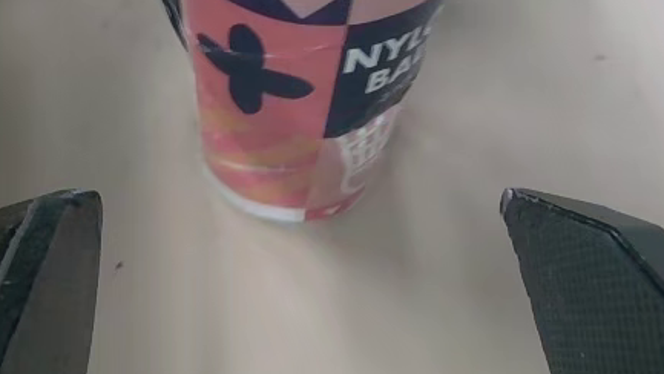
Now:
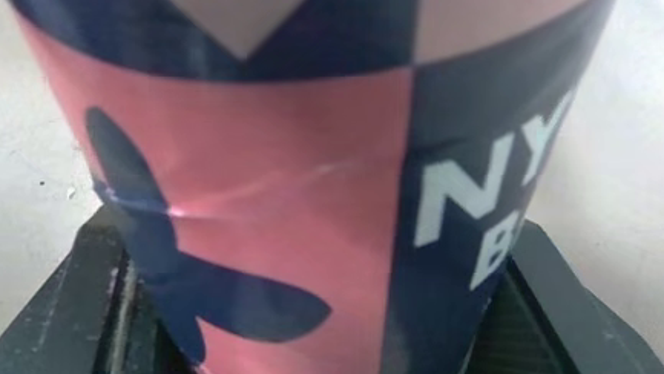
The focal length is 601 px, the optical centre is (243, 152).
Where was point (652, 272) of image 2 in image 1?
[480, 107]
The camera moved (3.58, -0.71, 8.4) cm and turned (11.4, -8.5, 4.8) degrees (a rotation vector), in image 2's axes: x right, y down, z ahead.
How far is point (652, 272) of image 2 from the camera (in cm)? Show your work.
Match in image 1: (480, 107)
Lens distortion: too large to triangulate
Depth by eye ≈ 12.1 cm
